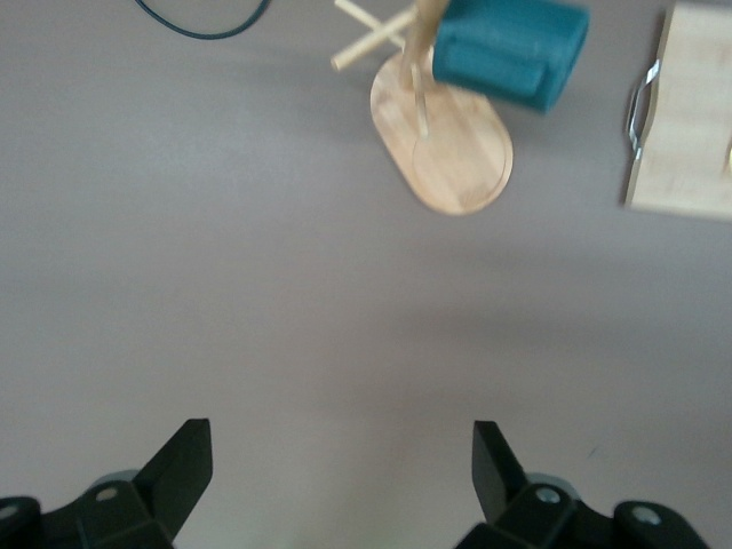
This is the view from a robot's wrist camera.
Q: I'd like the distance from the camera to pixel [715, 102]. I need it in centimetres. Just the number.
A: 54.9
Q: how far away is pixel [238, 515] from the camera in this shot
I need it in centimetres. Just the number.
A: 66.9
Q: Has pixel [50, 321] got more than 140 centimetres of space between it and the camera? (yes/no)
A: no
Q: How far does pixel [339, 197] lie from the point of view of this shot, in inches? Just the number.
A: 23.1
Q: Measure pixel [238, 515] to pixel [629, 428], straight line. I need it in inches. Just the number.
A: 23.6
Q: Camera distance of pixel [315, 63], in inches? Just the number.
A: 21.9
